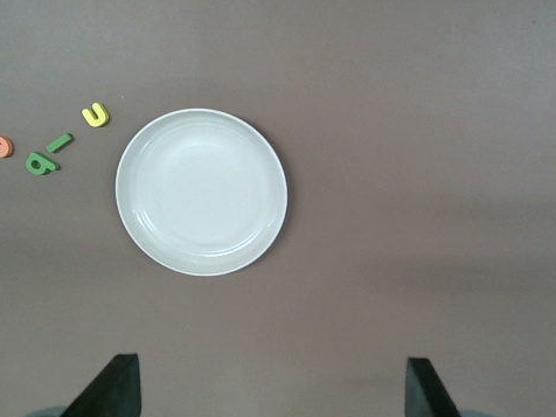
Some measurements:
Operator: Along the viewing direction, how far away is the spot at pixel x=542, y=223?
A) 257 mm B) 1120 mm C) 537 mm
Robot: C
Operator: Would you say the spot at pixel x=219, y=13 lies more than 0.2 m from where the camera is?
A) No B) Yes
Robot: B
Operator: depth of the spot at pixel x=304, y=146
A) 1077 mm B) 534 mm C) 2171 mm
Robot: B
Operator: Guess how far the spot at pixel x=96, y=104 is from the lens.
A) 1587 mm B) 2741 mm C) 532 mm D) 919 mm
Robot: C
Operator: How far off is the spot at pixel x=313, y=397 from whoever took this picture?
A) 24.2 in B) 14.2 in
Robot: A
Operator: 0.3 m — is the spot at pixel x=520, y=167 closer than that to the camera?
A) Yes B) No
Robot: B
